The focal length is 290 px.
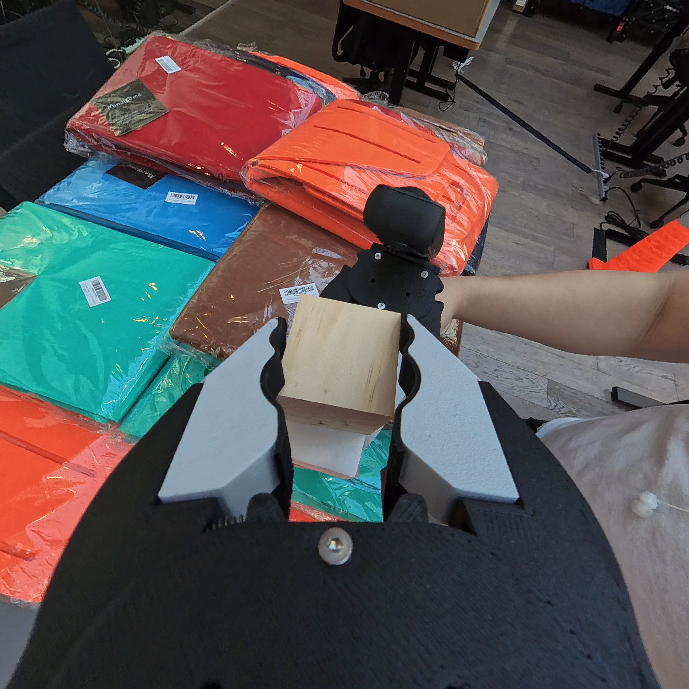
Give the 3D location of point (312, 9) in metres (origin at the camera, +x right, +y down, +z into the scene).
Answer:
(-0.337, -3.480, 3.000)

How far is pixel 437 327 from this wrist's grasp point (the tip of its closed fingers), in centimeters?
10.3

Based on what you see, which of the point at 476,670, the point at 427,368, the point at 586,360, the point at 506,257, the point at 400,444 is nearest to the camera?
the point at 476,670

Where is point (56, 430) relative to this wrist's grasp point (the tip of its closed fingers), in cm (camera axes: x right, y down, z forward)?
(-35.4, 12.0, 20.3)

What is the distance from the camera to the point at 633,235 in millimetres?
2077

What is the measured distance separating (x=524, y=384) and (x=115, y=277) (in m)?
1.68

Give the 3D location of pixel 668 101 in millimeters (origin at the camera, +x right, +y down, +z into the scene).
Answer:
(2940, -2204, 2625)

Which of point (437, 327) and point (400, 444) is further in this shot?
point (437, 327)

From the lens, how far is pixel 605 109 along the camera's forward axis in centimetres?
286.7

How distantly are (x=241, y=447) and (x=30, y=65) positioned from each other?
1.07 metres

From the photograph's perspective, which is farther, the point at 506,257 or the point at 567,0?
the point at 567,0

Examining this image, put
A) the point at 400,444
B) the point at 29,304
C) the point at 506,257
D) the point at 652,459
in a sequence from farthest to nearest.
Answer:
the point at 506,257, the point at 29,304, the point at 652,459, the point at 400,444

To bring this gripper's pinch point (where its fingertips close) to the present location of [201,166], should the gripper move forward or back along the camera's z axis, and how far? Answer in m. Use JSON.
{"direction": "forward", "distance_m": 0.322}

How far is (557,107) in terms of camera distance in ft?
9.09

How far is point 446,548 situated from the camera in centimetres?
4.9

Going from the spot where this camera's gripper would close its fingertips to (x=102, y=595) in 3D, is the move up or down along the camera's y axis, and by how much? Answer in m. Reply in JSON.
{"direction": "down", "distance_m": 0.056}

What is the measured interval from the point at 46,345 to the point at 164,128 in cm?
39.1

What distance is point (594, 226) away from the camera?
2095mm

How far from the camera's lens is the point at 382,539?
0.167 feet

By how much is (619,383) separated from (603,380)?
0.10 m

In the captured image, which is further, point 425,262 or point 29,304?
point 29,304

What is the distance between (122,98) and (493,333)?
167.7 centimetres

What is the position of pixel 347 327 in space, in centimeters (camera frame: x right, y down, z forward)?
(0.1, -0.8, 13.2)

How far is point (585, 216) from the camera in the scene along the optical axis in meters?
2.13

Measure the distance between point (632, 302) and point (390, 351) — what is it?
1.028 feet

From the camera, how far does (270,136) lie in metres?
0.51

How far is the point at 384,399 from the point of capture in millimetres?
121
